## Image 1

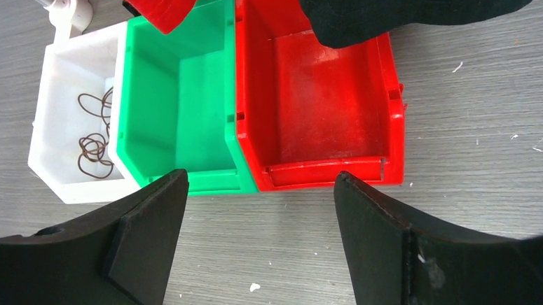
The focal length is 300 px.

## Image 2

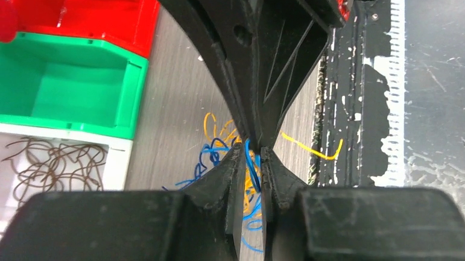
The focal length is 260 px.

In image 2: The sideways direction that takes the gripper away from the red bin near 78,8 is right.
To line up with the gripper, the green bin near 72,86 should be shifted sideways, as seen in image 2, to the right.
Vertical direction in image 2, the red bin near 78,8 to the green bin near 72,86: down.
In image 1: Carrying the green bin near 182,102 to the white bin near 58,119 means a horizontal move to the left in the frame.
